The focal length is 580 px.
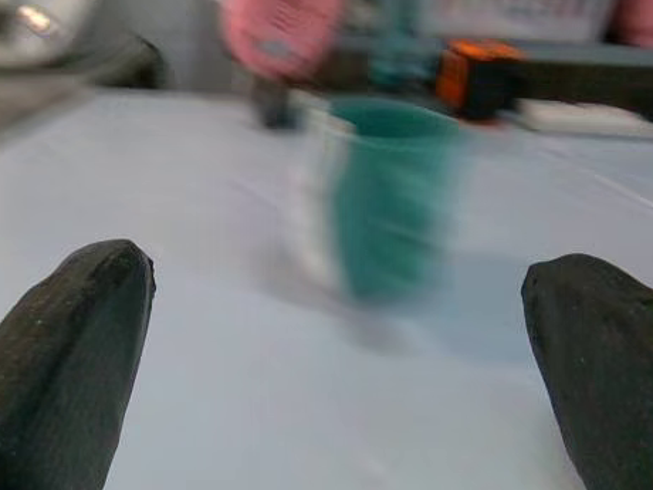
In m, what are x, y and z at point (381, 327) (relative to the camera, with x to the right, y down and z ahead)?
(0.026, 0.040, 0.286)

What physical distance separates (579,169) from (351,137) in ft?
1.173

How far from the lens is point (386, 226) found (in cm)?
27.1

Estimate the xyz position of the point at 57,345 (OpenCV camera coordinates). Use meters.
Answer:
(-0.031, 0.012, 0.064)

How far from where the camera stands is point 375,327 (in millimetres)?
286

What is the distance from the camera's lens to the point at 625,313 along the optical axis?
0.079 m

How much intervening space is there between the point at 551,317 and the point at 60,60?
86.6cm

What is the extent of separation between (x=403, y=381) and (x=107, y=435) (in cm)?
19.0

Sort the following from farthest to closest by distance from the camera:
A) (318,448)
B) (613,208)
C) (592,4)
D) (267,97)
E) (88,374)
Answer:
(592,4)
(267,97)
(613,208)
(318,448)
(88,374)

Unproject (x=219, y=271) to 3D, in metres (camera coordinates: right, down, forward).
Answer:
(-0.061, 0.015, 0.318)

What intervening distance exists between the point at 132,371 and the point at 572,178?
50.1cm

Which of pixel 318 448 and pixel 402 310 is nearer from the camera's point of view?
pixel 318 448

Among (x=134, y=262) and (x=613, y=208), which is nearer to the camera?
(x=134, y=262)

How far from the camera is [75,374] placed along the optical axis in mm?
66

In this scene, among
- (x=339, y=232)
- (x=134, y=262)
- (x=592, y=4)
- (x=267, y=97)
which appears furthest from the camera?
(x=592, y=4)

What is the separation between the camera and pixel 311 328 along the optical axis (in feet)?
0.916

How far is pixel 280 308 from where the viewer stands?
0.955 ft

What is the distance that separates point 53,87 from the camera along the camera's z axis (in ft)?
2.367

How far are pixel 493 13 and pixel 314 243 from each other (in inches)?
19.81

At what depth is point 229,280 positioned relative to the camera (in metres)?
0.311

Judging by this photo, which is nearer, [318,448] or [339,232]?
[318,448]

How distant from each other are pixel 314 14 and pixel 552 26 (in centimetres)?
28.5

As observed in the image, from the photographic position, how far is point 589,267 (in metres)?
0.093
